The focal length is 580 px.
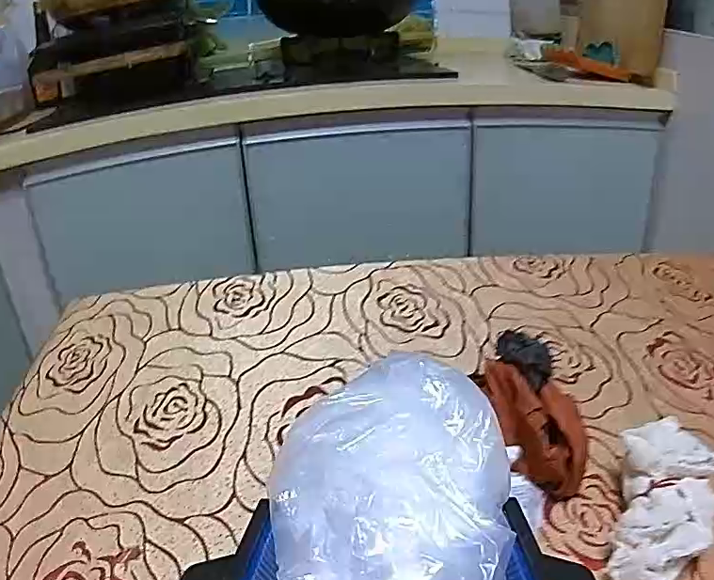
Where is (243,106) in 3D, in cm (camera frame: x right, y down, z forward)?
(-16.9, -27.7, 82.8)

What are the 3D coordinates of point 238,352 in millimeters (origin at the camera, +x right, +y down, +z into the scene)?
(-85, 44, 408)

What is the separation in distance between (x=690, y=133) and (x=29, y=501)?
1.046 m

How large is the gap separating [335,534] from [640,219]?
42.80 inches

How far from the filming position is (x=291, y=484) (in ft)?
0.342

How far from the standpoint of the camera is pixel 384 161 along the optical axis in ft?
2.950

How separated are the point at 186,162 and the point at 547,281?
59.0 cm

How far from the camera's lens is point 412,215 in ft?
3.095

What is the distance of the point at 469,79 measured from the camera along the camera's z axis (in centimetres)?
90.1

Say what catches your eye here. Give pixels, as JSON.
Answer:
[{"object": "clear bag", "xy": [398, 531]}]

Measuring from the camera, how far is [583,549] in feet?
0.785

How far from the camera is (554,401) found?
0.897ft

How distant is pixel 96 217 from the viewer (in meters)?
0.856

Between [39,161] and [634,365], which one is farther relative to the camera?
[39,161]

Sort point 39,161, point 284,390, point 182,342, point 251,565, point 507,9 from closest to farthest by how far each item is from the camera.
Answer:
point 251,565
point 284,390
point 182,342
point 39,161
point 507,9

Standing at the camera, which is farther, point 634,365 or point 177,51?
point 177,51

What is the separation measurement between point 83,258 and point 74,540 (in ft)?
2.340

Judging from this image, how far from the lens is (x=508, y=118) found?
897 millimetres
